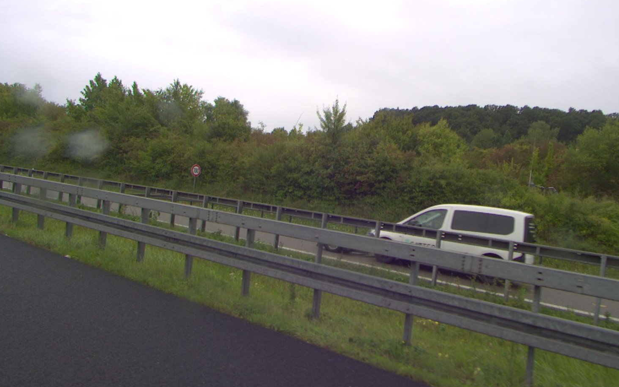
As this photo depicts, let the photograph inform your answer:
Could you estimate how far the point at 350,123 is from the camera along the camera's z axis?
26.5m

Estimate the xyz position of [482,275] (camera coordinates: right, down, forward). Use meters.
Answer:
(1.80, 0.82, 4.21)

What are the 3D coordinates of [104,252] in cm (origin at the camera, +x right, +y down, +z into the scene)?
(-380, 105, 799)

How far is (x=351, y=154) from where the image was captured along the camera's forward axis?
25.5 m

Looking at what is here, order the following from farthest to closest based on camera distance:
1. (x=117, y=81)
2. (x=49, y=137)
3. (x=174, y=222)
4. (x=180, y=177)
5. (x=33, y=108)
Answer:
1. (x=33, y=108)
2. (x=117, y=81)
3. (x=49, y=137)
4. (x=180, y=177)
5. (x=174, y=222)

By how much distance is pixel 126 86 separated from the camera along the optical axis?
45.6m

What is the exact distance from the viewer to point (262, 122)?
43976 millimetres

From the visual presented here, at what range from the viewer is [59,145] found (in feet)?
150

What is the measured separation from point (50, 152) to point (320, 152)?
33140mm

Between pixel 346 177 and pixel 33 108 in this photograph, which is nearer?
pixel 346 177

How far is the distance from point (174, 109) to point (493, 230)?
37.4m

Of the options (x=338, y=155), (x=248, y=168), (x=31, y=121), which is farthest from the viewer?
(x=31, y=121)

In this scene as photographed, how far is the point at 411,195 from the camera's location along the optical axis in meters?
22.7

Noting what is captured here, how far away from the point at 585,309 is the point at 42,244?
1071 cm

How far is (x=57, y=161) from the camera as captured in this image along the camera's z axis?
47553 millimetres

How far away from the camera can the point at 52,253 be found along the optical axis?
25.4ft

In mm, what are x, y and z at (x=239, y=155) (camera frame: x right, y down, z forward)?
(-5310, -2816, 32392)

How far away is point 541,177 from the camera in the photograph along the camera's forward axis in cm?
4598

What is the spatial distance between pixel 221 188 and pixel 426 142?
15.1m

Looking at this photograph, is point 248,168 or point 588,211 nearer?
point 588,211

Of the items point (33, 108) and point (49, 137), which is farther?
point (33, 108)

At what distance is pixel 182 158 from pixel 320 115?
12.9m

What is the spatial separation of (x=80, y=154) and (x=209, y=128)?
13.5 m
